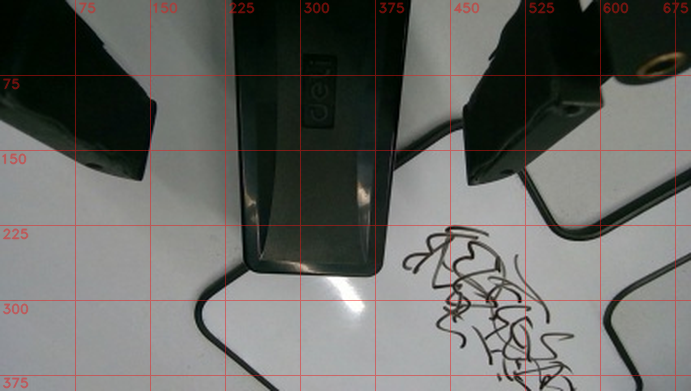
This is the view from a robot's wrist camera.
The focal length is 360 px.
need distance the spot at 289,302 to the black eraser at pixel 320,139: Around 3.5 inches
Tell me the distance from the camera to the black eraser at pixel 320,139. Around 4.3 inches
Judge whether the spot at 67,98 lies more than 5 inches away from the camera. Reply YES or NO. NO
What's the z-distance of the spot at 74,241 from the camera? Around 5.9 inches
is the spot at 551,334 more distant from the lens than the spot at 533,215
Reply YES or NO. YES
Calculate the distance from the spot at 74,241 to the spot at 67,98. Around 4.5 inches
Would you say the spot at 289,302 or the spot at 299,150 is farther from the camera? The spot at 289,302
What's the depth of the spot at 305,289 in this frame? Around 6.3 inches
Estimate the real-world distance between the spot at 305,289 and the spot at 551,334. Around 5.0 inches
